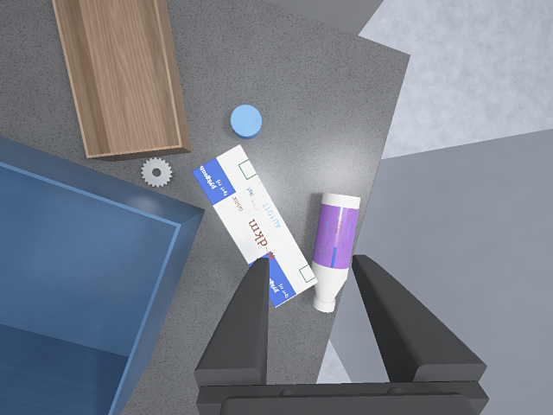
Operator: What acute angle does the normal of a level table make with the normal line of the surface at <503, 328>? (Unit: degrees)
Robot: 90
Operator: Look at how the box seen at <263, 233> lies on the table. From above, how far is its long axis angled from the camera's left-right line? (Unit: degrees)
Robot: 60
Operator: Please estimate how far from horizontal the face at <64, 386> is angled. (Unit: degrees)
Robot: 90
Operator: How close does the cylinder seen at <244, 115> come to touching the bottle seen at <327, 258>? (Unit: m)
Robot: 0.12
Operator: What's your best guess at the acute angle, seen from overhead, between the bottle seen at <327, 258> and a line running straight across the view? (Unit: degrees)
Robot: 82
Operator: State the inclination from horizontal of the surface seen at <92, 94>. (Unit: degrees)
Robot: 90
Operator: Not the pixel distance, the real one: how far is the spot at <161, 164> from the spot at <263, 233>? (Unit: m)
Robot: 0.16
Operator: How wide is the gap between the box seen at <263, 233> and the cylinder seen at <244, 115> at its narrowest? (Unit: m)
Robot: 0.02
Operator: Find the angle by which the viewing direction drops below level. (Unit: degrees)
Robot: 81
